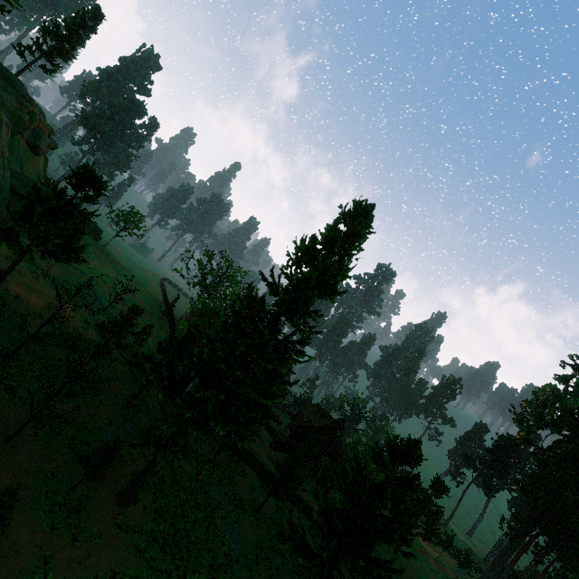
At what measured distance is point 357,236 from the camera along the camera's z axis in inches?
739

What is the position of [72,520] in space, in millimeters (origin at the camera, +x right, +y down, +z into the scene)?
(-11425, 12189, 15266)

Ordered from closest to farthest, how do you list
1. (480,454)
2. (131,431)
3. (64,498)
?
(64,498) → (131,431) → (480,454)

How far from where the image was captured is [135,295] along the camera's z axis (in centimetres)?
5050

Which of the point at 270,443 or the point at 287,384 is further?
the point at 270,443

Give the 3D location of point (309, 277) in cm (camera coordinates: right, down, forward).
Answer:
(120, -72, 1703)

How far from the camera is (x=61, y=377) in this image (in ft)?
70.5

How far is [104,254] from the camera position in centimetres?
5475

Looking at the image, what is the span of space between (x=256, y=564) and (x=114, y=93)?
333 feet

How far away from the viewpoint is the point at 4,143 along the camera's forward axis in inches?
1106

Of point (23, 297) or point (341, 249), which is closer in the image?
point (341, 249)

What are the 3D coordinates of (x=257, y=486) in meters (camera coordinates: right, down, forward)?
(-3.20, 19.59, 28.83)

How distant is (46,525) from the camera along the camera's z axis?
46.3 ft

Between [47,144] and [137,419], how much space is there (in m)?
42.1

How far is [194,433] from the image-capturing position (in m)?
19.2

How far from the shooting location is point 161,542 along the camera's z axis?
57.9ft

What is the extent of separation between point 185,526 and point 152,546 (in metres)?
2.82

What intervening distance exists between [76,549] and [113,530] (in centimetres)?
231

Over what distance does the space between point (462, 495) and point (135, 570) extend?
72426 millimetres

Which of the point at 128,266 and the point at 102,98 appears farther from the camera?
the point at 102,98

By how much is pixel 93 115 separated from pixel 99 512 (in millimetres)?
83244

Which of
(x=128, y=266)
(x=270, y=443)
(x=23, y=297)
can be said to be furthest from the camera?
(x=128, y=266)

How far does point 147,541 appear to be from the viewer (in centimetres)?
1722
